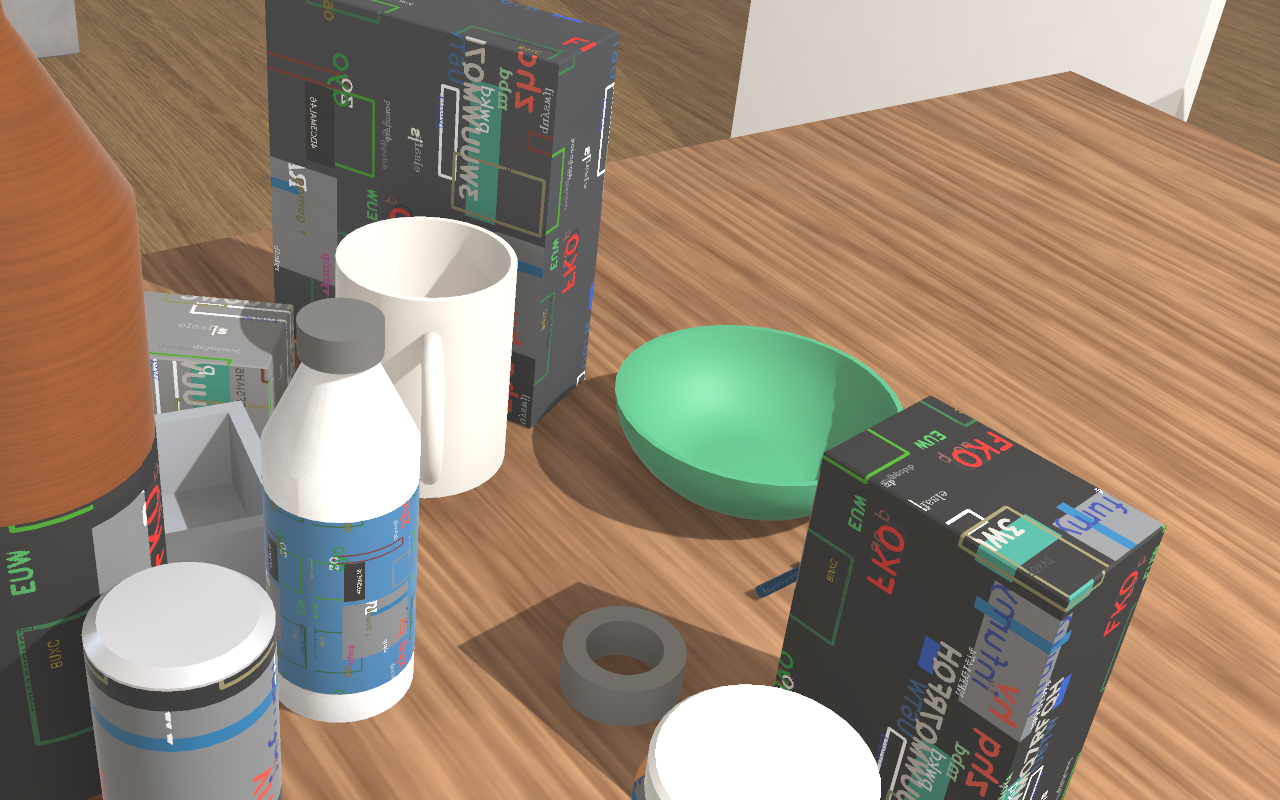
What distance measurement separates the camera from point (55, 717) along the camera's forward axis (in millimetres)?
451

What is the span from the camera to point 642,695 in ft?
1.89

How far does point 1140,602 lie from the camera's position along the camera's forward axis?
68.5 centimetres

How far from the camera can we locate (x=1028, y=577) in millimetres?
453

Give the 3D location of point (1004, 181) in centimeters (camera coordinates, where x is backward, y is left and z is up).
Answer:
(-109.2, -27.1, 16.3)

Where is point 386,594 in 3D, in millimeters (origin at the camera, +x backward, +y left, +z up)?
(-544, 94, -72)

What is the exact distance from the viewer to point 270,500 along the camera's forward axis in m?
0.52

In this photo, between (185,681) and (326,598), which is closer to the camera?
(185,681)

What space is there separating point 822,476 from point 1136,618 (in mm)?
250

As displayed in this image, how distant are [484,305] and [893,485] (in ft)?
0.77

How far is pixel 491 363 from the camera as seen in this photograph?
0.67 m

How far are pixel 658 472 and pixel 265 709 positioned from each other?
11.25 inches

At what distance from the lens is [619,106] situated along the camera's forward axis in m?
3.15

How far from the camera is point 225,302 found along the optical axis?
718mm

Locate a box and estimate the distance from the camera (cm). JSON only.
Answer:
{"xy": [962, 605], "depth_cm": 47.6}

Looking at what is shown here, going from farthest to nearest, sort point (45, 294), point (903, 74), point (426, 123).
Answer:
point (903, 74) → point (426, 123) → point (45, 294)

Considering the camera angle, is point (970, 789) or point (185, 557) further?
point (185, 557)

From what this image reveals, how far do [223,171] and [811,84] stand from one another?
107.5 centimetres
